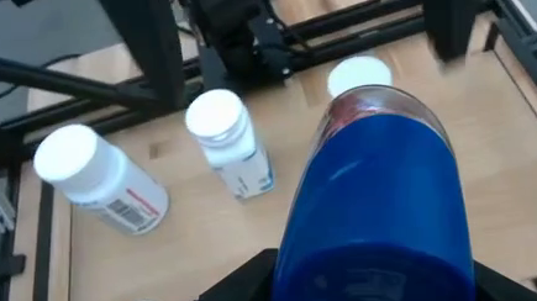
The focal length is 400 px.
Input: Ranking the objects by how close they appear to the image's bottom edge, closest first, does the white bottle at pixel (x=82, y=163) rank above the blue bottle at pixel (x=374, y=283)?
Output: no
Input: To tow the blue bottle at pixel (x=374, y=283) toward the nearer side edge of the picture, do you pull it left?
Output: no
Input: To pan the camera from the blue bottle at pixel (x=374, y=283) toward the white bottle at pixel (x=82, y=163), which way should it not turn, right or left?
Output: right
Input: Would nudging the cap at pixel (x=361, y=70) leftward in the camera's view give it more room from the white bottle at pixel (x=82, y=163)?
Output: no
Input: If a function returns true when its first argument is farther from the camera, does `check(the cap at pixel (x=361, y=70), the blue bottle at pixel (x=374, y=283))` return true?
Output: yes
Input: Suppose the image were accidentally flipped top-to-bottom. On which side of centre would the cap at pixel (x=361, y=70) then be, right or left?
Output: right
